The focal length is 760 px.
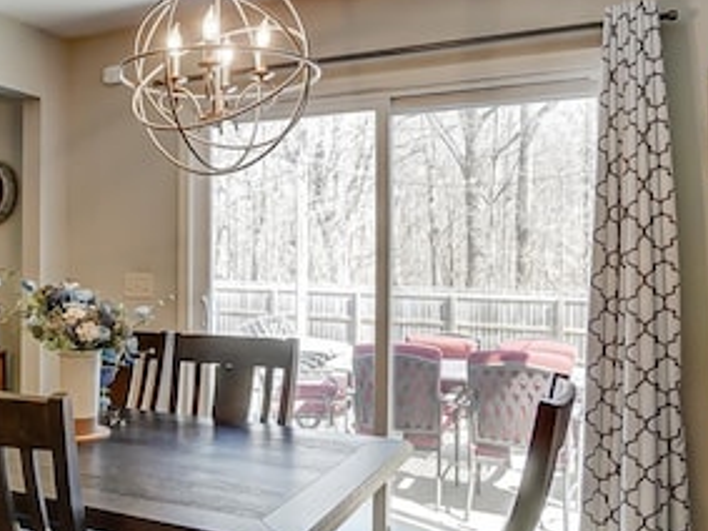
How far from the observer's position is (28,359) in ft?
12.5

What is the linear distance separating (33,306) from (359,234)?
1.72 m

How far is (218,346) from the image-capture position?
2.67 meters

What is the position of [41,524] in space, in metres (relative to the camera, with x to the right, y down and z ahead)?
(-0.63, 0.53, 1.43)

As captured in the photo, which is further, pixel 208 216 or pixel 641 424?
pixel 208 216

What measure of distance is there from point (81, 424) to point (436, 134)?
200cm

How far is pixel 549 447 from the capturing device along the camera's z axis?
5.04 feet

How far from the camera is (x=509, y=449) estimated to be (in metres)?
3.34

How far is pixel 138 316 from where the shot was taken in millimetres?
2488

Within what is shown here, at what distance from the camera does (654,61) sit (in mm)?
2970

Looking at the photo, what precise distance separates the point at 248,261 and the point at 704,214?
5.98 ft

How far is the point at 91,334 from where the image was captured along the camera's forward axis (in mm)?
2028

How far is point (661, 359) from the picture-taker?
2.90m

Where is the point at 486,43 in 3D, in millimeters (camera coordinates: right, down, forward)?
(491, -878, 3276)

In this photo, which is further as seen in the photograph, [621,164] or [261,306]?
[261,306]

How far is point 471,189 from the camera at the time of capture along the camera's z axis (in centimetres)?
338

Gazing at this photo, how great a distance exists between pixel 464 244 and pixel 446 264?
108 mm

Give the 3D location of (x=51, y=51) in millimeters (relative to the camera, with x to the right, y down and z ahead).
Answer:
(-1614, -1150, 3864)

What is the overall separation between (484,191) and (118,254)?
1.82 meters

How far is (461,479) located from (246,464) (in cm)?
166

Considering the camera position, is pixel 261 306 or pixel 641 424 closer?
pixel 641 424
